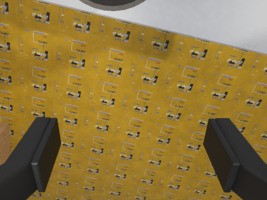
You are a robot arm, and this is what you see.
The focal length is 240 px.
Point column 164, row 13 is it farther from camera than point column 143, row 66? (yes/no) No
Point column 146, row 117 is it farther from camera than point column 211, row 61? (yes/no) Yes
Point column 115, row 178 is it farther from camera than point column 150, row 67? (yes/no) Yes
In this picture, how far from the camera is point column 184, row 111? Somewhere near 46.2in.
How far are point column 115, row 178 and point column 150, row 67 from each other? Roughly 29.2in in a straight line.
